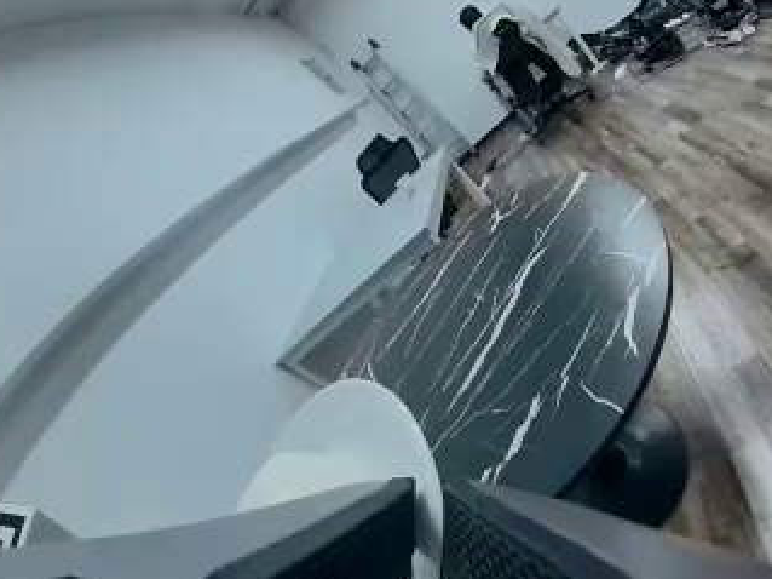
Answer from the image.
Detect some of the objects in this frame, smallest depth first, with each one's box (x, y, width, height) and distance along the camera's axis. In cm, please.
- white desk: [276, 148, 177, 237], 127.8 cm
- black office chair: [356, 136, 65, 70], 251.8 cm

